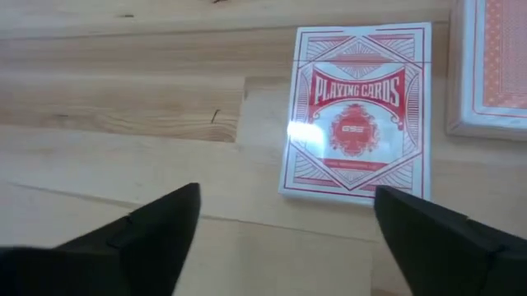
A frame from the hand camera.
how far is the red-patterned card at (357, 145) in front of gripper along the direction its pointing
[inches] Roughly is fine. 1 in
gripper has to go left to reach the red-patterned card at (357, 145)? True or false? False
